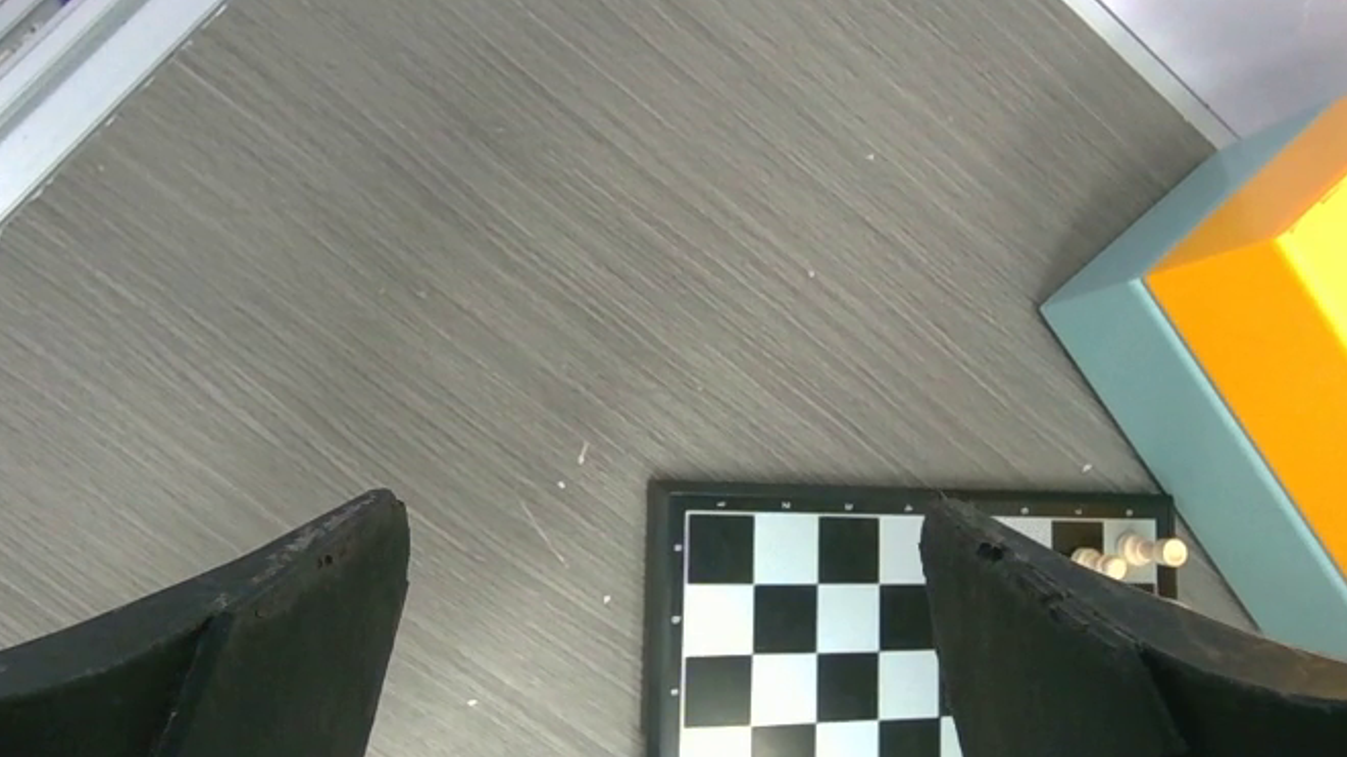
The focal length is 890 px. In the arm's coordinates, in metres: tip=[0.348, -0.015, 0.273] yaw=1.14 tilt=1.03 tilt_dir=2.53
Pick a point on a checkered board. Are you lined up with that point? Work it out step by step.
Checkered board: pixel (801, 723)
Spot straight below the gripper: (505, 526)
Error right in the image ≈ 0.133 m
Error up in the image ≈ -0.088 m
Image right, in the arm's axes = (cos(yaw), sin(yaw)) = (cos(1.14), sin(1.14)) = (0.418, 0.909)
Image up, in the arm's axes = (-sin(yaw), cos(yaw)) = (-0.909, 0.418)
Move = error right × image right + error up × image up = 0.133 × (0.418, 0.909) + (-0.088) × (-0.909, 0.418) = (0.136, 0.084) m
Goal = tip + move = (0.348, -0.015) + (0.136, 0.084) = (0.484, 0.069) m
Length of the move = √(0.136² + 0.084²) = 0.160 m
Lined up (within 0.02 m)? 0.160 ≥ 0.02, so no
